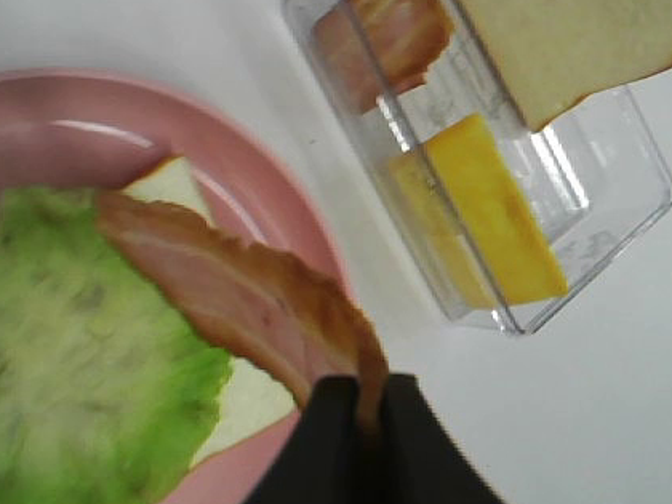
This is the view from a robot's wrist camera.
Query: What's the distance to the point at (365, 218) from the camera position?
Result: ~36.8 centimeters
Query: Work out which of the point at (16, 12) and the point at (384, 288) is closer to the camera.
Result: the point at (16, 12)
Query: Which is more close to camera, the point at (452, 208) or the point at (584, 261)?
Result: the point at (452, 208)
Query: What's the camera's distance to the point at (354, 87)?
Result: ~34.2 centimeters
